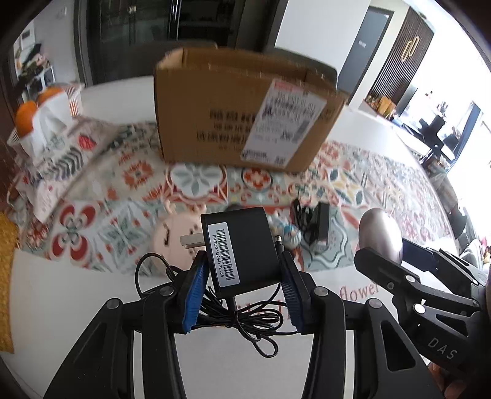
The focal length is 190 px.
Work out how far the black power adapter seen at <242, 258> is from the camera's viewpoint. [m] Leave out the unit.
0.108
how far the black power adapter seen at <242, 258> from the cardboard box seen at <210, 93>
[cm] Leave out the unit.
17.7
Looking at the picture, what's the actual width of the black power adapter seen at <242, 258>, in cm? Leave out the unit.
4.0
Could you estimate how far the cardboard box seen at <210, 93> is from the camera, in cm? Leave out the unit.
18.0
